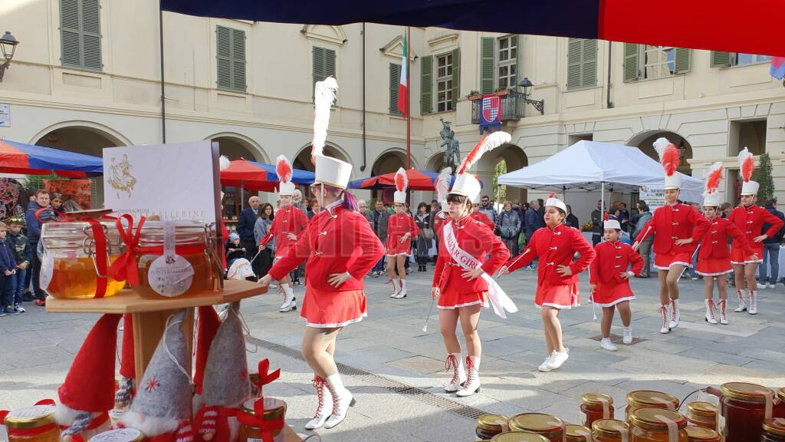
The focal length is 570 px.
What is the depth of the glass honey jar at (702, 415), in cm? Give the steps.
Endpoints: (686, 415), (718, 415)
True size ~ 10.9 cm
Size in the image = 718 - 686 = 32 px
Distance from the camera = focal length * true size / size in the image = 570 * 10.9 / 32 = 194.2 cm
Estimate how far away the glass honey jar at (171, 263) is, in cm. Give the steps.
Endpoints: (136, 259), (218, 259)
True size ~ 27.9 cm
Size in the image = 218 - 136 = 82 px
Distance from the camera = focal length * true size / size in the image = 570 * 27.9 / 82 = 193.9 cm
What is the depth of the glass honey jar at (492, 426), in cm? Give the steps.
Endpoints: (475, 427), (509, 427)
True size ~ 11.0 cm
Size in the image = 509 - 475 = 34 px
Distance from the camera = focal length * true size / size in the image = 570 * 11.0 / 34 = 184.4 cm
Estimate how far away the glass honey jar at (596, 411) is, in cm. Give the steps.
Endpoints: (590, 392), (590, 428)
True size ~ 13.0 cm
Size in the image = 428 - 392 = 36 px
Distance from the camera = focal length * true size / size in the image = 570 * 13.0 / 36 = 205.8 cm
